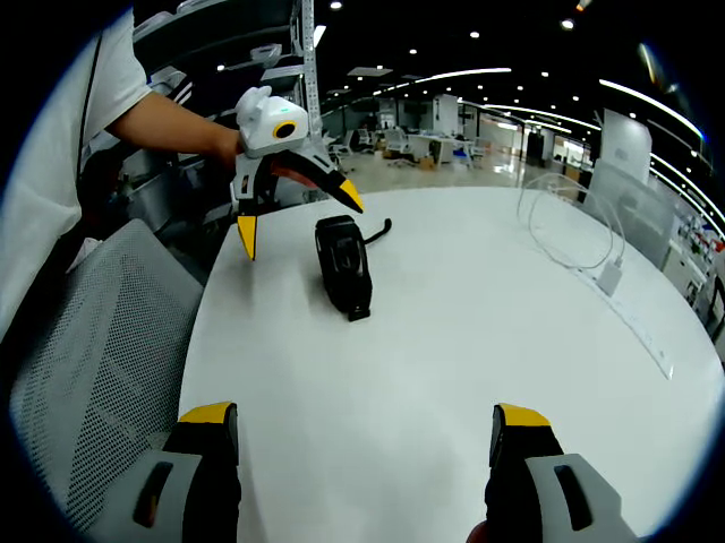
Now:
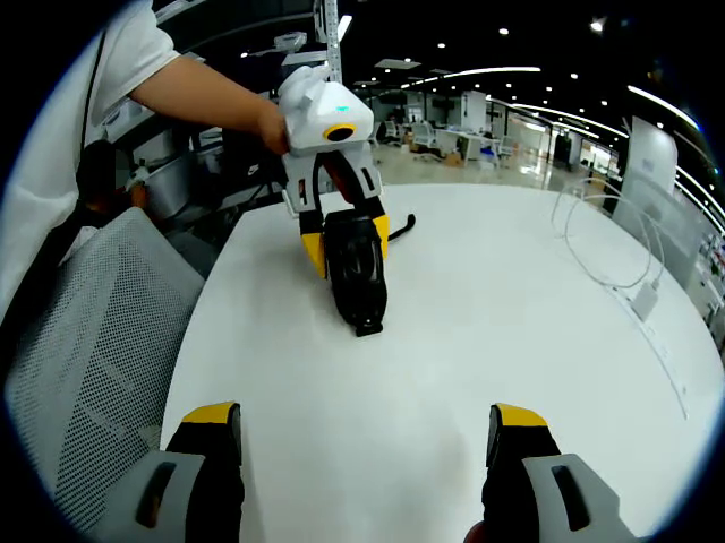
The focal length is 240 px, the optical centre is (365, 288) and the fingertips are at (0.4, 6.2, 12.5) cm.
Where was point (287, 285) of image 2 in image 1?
[282, 285]
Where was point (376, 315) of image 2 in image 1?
[364, 302]
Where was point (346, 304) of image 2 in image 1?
[337, 294]
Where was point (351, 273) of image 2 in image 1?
[342, 267]
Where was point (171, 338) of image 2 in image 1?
[176, 344]
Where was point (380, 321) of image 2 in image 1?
[367, 307]
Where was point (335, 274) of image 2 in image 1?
[327, 268]
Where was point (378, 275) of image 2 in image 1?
[364, 269]
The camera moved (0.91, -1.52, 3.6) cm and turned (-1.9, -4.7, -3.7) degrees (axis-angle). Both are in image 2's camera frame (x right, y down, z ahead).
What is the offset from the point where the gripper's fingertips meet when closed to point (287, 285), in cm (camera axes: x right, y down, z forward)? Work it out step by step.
Same point in image 1: (282, 285)
Lens distortion: small
With the camera's turn undone = (282, 285) rotated by (1.9, 4.7, 3.7) degrees = (304, 273)
Shift in x = 304 - 287 = 17 px
Pixels from centre = 304 - 365 = -61 px
Depth = (focal length × move right - pixels from centre × move ahead) / shift = (240 × 0.91 - (-61) × 3.6) / 17 = (218.4 - (-219.6)) / 17 = 438 / 17 = 25.8 cm
Right of the camera ≈ -8.7 cm
Down from the camera ≈ -0.3 cm
Offset = (right, down, depth) - fingertips = (-8.7, -0.3, 25.8) - (0.4, 6.2, 12.5) = (-9.1, -6.5, 13.3) cm
Would closing now pinch that exact spot? no
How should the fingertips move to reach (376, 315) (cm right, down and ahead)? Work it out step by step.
Same point in image 1: (364, 302)
Lens distortion: small
With the camera's turn undone = (364, 302) rotated by (1.9, 4.7, 3.7) degrees = (383, 295)
Shift in y = 295 - 315 = -20 px
Pixels from centre = 295 - 288 = 7 px
Depth = (focal length × move down - pixels from centre × move ahead) / shift = (240 × (-1.52) - 7 × 3.6) / (-20) = (-364.8 - 25.2) / (-20) = -390 / (-20) = 19.5 cm
Right of the camera = (x - centre x) × depth / focal length = (376 - 365) × 19.5 / 240 = 0.9 cm
Down from the camera = (y - centre y) × depth / focal length = (315 - 288) × 19.5 / 240 = 2.2 cm
Offset = (right, down, depth) - fingertips = (0.9, 2.2, 19.5) - (0.4, 6.2, 12.5) = (0.5, -4.0, 7.0) cm
Would closing now pinch that exact spot? no
